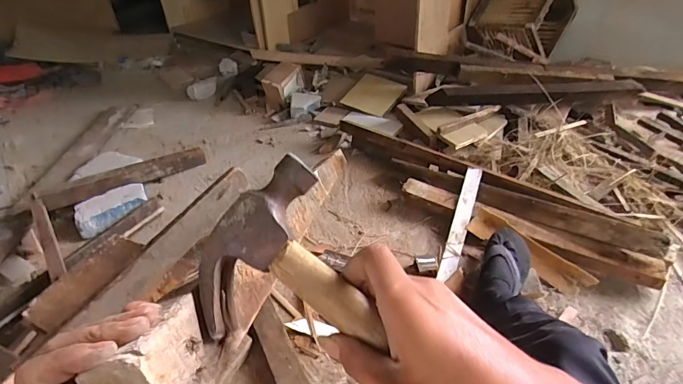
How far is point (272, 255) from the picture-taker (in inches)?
10.69

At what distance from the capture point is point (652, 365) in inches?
33.31

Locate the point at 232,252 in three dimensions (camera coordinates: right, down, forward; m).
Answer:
(-0.074, 0.041, 0.270)

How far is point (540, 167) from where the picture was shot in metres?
1.226

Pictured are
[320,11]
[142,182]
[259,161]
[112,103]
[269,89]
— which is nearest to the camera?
[142,182]

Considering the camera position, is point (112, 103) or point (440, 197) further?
point (112, 103)

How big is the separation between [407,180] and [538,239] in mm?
400

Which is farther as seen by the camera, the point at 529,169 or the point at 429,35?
the point at 429,35

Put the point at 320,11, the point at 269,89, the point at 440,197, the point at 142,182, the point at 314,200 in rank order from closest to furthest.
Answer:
the point at 314,200 < the point at 440,197 < the point at 142,182 < the point at 269,89 < the point at 320,11

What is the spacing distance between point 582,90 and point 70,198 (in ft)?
5.803

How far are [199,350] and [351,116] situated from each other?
1439mm

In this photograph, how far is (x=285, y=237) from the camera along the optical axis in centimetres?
27.4

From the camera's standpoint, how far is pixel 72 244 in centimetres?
120.3

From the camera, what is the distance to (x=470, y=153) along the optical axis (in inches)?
54.06

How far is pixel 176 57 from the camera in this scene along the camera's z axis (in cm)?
224.8

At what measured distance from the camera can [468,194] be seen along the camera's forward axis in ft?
3.722

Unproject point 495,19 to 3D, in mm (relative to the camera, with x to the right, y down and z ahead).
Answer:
(693, -778, 1792)

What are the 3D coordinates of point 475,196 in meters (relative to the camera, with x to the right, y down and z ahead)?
(0.377, 0.013, 1.123)

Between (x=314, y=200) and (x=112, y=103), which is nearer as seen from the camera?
(x=314, y=200)

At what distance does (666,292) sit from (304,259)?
109.9 cm

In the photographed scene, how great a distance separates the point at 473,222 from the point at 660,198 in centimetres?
54.9

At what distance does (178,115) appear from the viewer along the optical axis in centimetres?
179.7

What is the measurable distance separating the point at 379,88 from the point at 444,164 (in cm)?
57.4
